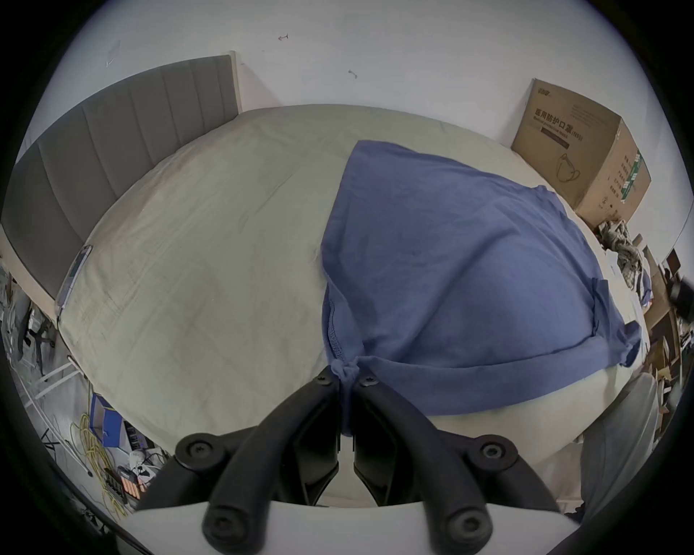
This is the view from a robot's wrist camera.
The camera sees point (423,159) at a depth of 344 millimeters.
Of the two, point (409,384) and point (392,314), the one nearest the camera is point (409,384).
In this image, the depth of point (236,364) is roughly 140 millimeters.
Along the camera's viewing axis, point (350,233) is 221 millimeters out.
A string stretched from point (392,314) to point (409,384) would measure 59 millimeters.
From the viewpoint of this photo, point (208,155) is 368 millimeters away.
